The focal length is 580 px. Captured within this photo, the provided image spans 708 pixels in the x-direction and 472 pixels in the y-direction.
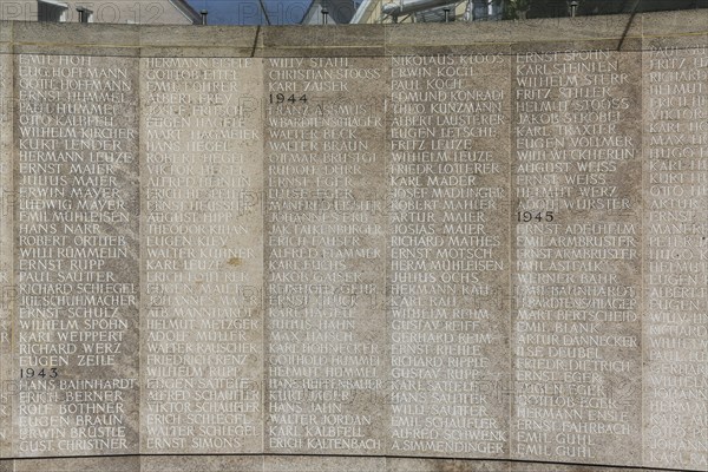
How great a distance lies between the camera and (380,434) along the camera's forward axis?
1005 cm

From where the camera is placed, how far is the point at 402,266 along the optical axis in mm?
9984

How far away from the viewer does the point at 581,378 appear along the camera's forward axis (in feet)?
31.9

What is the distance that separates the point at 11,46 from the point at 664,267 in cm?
1160

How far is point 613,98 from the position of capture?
380 inches

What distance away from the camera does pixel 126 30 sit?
10047 millimetres

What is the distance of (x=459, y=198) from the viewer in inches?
390

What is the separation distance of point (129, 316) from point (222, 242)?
6.74 ft

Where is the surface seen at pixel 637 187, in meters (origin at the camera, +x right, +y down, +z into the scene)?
(4.70, -0.81, 9.55)

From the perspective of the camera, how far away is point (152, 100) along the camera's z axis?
1006cm

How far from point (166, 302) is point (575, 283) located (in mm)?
6972

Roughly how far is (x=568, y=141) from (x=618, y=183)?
1.09 m

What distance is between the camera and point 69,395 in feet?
32.6

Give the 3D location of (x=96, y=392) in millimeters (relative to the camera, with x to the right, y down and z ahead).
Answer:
(-4448, 2697, 9961)

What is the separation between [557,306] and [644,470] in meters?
3.10

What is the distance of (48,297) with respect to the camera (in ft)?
32.4

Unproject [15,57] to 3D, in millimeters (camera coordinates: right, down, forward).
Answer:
(-5791, -3062, 9891)

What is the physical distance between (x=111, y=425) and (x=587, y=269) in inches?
337
